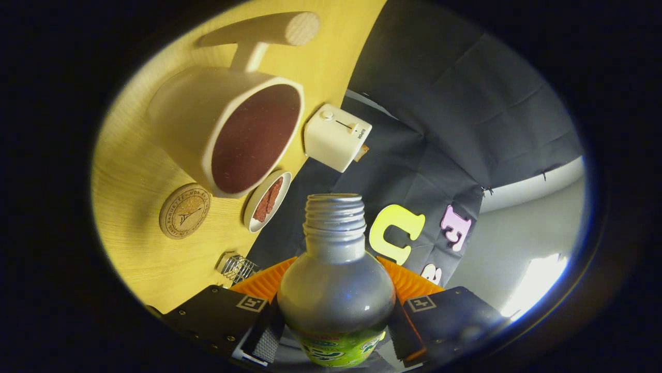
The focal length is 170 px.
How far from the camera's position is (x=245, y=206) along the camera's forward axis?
349 mm

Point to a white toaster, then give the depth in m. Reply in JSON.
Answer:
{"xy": [337, 137], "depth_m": 0.408}

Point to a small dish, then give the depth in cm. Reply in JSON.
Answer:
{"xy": [267, 200], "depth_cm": 42.3}

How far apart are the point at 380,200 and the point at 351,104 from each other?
652 mm

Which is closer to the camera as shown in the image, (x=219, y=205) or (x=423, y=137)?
(x=219, y=205)

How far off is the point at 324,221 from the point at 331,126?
0.388 metres

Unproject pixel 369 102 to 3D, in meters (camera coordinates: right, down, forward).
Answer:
(0.206, -0.646, 0.897)

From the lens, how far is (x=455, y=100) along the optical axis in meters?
0.618

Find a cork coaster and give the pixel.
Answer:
[184, 211]

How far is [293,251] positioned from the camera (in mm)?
683

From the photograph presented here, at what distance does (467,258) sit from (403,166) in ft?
4.008

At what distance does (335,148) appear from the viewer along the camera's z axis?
424 mm

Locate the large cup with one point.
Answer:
(232,132)

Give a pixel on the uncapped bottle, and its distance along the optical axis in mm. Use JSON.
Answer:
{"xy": [334, 280], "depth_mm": 74}

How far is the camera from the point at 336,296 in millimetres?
67

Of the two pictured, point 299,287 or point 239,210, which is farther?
point 239,210

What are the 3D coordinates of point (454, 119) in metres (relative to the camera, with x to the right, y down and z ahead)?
(0.702, -0.500, 0.726)

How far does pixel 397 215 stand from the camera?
0.817 meters

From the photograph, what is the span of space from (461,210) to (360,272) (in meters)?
1.253

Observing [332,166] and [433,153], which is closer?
[332,166]

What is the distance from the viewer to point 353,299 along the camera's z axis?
0.067 m

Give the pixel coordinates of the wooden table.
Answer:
(139, 171)

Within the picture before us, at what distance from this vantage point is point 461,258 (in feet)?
3.091
